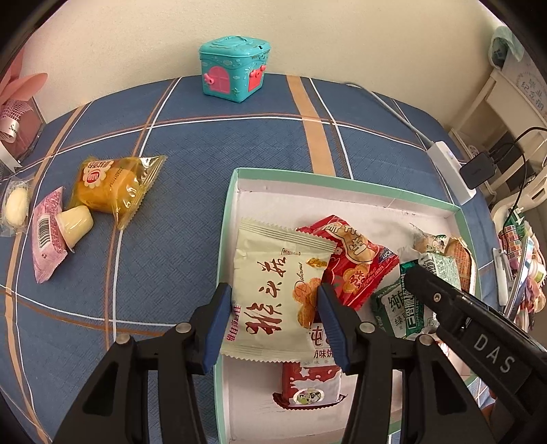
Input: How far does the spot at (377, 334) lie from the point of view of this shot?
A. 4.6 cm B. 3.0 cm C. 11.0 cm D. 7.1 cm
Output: D. 7.1 cm
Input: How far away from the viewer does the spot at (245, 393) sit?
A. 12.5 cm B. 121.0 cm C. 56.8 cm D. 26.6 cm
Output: A. 12.5 cm
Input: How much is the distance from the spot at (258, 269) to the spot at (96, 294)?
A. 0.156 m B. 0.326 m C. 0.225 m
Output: A. 0.156 m
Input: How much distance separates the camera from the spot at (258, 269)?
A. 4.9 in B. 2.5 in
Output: A. 4.9 in
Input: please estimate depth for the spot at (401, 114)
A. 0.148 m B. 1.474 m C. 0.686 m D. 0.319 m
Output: D. 0.319 m
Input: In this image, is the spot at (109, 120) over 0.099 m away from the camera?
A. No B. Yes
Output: B. Yes
